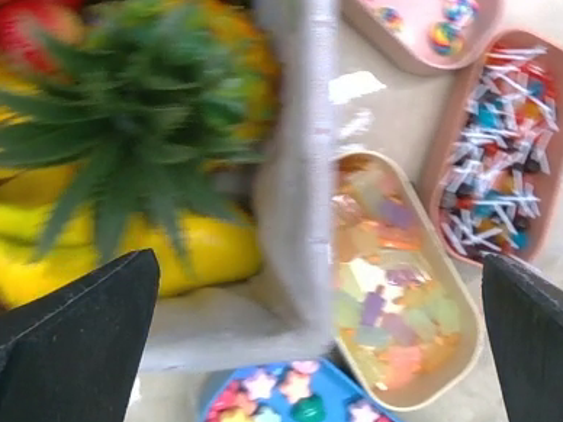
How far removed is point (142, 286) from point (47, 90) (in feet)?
0.296

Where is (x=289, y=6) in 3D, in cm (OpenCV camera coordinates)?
(0.4, -9.5, 25.8)

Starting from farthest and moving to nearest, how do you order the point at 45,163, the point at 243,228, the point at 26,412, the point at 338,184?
the point at 338,184 → the point at 243,228 → the point at 45,163 → the point at 26,412

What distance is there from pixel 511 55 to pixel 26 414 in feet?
1.428

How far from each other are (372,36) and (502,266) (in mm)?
327

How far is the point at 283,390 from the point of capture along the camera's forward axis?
1.352 feet

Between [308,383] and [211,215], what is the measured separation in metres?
0.247

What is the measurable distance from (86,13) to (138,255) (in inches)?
8.45

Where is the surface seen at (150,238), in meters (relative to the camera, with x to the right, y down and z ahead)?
(-0.064, 0.013, 0.291)

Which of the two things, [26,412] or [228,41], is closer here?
[26,412]

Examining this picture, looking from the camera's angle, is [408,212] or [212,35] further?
[408,212]

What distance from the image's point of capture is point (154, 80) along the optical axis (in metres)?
0.211

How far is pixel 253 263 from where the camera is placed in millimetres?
365

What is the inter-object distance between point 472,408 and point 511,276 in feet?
1.282

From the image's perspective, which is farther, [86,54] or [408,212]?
[408,212]

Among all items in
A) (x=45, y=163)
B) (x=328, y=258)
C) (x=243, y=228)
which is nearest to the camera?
(x=45, y=163)

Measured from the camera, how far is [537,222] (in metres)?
0.432

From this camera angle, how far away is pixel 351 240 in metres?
0.425

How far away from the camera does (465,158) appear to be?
0.426 metres

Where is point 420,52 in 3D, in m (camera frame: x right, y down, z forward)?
(0.111, -0.127, 0.437)

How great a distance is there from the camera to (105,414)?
123 mm

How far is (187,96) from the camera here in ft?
0.746

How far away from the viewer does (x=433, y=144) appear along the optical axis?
0.435m
